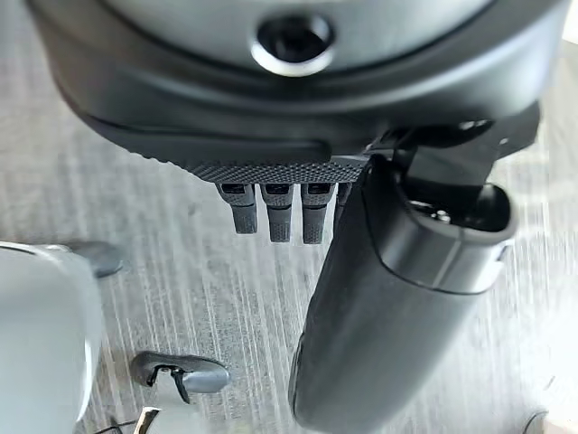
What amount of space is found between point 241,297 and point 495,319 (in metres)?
0.639

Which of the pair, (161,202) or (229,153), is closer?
(229,153)

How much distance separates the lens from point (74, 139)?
0.488 meters

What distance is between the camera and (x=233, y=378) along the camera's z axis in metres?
0.577

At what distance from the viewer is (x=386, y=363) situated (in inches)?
3.04

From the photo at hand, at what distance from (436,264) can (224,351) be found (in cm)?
60.0

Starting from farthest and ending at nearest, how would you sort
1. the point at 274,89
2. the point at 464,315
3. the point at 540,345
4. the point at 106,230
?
the point at 540,345
the point at 106,230
the point at 464,315
the point at 274,89

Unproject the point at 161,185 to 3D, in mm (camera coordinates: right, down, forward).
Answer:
(-266, -78, 523)

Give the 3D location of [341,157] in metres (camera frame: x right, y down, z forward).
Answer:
(0.012, -0.020, 0.078)

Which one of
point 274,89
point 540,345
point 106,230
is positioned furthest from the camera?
point 540,345

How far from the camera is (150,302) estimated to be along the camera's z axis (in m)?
0.543

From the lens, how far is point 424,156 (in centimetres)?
5.7

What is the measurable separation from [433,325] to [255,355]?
0.586 metres

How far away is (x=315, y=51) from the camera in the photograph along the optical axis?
43mm

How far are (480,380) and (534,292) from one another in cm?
26.7

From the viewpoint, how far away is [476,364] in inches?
27.27

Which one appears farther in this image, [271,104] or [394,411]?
[394,411]

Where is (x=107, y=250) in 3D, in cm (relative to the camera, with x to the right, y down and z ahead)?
(-36.0, 4.4, 51.3)

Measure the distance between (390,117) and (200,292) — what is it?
0.570 m

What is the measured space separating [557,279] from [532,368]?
0.810 feet

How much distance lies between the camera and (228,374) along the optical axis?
1.866 feet

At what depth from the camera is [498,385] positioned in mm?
710

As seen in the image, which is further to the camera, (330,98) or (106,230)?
(106,230)
